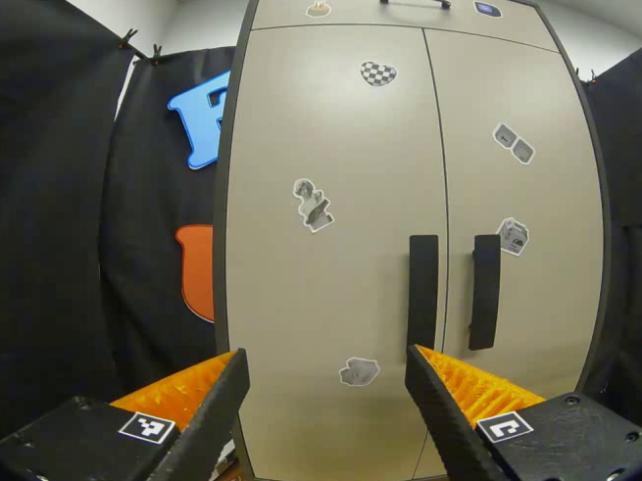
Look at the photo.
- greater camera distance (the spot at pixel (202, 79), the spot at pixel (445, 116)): spot at pixel (202, 79)
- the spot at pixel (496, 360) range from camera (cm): 31.7
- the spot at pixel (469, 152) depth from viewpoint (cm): 32.0
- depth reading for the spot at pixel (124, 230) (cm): 72.7
